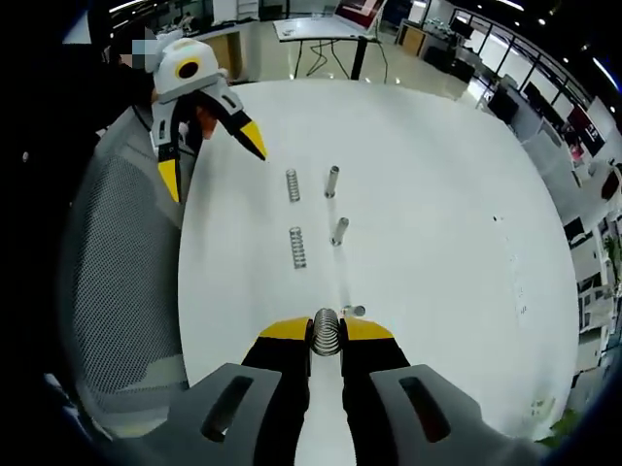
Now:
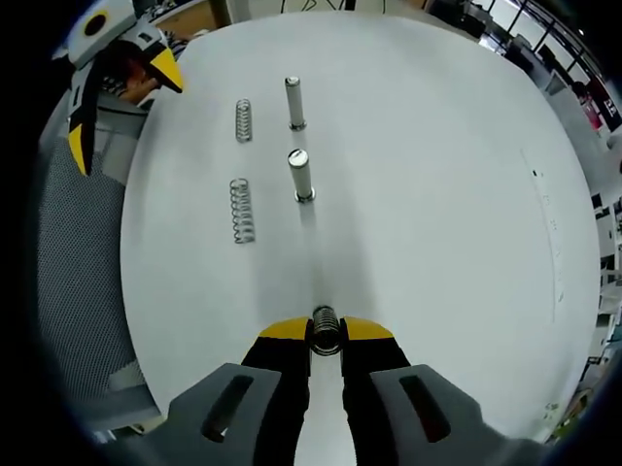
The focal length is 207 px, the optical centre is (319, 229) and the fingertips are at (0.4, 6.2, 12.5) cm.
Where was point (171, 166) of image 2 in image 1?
[231, 209]
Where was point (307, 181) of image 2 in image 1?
[343, 233]
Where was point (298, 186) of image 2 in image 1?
[334, 234]
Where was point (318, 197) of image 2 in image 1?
[344, 242]
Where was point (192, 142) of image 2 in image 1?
[249, 192]
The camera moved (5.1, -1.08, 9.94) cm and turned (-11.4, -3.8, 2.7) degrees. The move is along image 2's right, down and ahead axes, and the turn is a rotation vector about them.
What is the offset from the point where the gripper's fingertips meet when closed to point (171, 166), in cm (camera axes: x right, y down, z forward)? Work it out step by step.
Same point in image 1: (231, 209)
Lens distortion: too large to triangulate
Estimated depth ≈ 17.3 cm
Right of the camera ≈ -15.9 cm
Down from the camera ≈ -6.8 cm
From the fingertips = (right, down, depth) - fingertips = (-15.9, -6.8, 17.3) - (0.4, 6.2, 12.5) = (-16.3, -13.0, 4.8) cm
Would closing now pinch that exact spot? no
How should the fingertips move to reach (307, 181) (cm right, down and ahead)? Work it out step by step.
Same point in image 1: (343, 233)
Lens distortion: small
With the camera's turn undone = (343, 233) rotated by (11.4, 3.8, -2.7) degrees = (357, 190)
Shift in x = 357 - 307 = 50 px
Pixels from centre = 357 - 319 = 38 px
Depth = (focal length * move right - pixels from centre * move ahead) / shift = (207 * 5.1 - 38 * 9.94) / 50 = (1055.7 - 377.72) / 50 = 677.98 / 50 = 13.6 cm
Right of the camera = (x - centre x) * depth / focal length = (307 - 319) * 13.6 / 207 = -0.8 cm
Down from the camera = (y - centre y) * depth / focal length = (181 - 229) * 13.6 / 207 = -3.2 cm
From the fingertips = (right, down, depth) - fingertips = (-0.8, -3.2, 13.6) - (0.4, 6.2, 12.5) = (-1.2, -9.4, 1.1) cm
Would closing now pinch that exact spot? no
